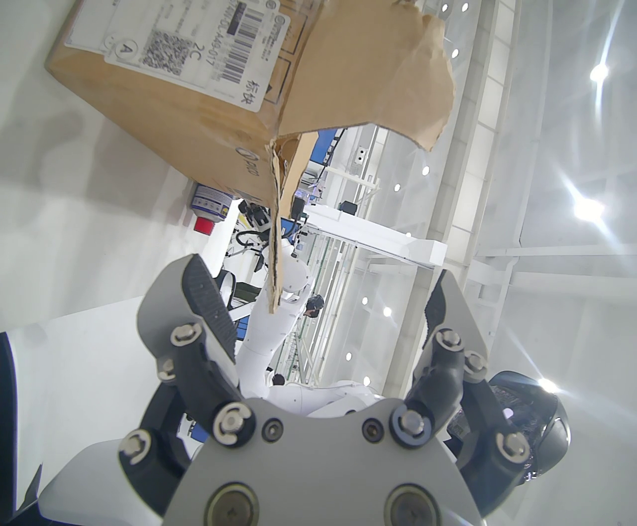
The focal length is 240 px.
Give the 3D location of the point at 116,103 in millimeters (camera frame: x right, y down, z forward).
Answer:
(-152, -115, 160)

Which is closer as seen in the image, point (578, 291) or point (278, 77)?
point (278, 77)

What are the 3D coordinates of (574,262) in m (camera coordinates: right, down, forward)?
(3.932, -0.008, 3.512)

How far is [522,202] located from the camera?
175.00 inches

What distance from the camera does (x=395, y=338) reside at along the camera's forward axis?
19.474 feet

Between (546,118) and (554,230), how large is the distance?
2.15 m

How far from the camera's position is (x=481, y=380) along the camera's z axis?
0.249 feet

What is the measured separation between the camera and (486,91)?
490.7 cm

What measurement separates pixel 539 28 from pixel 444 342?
24.845 ft

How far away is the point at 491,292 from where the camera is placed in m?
4.86

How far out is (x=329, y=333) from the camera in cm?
701.6

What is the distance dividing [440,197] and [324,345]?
5069mm

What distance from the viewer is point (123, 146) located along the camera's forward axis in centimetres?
22.8

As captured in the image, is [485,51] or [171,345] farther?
[485,51]

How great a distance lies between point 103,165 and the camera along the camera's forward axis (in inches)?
8.34

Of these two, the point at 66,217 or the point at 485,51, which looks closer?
the point at 66,217

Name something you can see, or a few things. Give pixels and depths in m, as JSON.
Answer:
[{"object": "box", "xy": [189, 99], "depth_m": 0.146}, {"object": "spray can", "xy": [209, 206], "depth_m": 0.435}]

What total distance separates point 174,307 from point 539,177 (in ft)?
19.73
